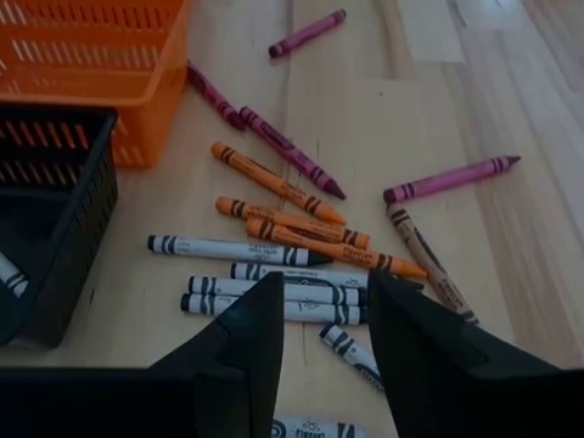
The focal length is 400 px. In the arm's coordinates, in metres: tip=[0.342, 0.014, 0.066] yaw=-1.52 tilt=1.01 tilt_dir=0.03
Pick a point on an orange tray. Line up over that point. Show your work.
Orange tray: pixel (63, 52)
Going straight down, the gripper lands at: (309, 370)
Offset right in the image ≈ -0.168 m
Offset up in the image ≈ 0.209 m
Image right, in the arm's axes = (cos(yaw), sin(yaw)) = (cos(-1.52), sin(-1.52)) = (0.051, -0.999)
Image up, in the arm's axes = (-sin(yaw), cos(yaw)) = (0.999, 0.051)
Move = offset right * image right + offset up * image up = -0.168 * (0.051, -0.999) + 0.209 * (0.999, 0.051) = (0.200, 0.178) m
Goal = tip + move = (0.342, 0.014) + (0.200, 0.178) = (0.542, 0.192) m
Distance to move = sqrt(0.200^2 + 0.178^2) = 0.268 m
Already lined up (within 0.02 m)? 0.268 >= 0.02, so no
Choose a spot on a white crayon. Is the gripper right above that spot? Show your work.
White crayon: pixel (207, 304)
Going straight down, the gripper lands at: (309, 370)
Offset right in the image ≈ -0.046 m
Offset up in the image ≈ 0.026 m
Image right, in the arm's axes = (cos(yaw), sin(yaw)) = (cos(-1.52), sin(-1.52)) = (0.051, -0.999)
Image up, in the arm's axes = (-sin(yaw), cos(yaw)) = (0.999, 0.051)
Move = offset right * image right + offset up * image up = -0.046 * (0.051, -0.999) + 0.026 * (0.999, 0.051) = (0.024, 0.047) m
Goal = tip + move = (0.342, 0.014) + (0.024, 0.047) = (0.366, 0.061) m
Distance to move = sqrt(0.024^2 + 0.047^2) = 0.053 m
Lined up (within 0.02 m)? 0.053 >= 0.02, so no
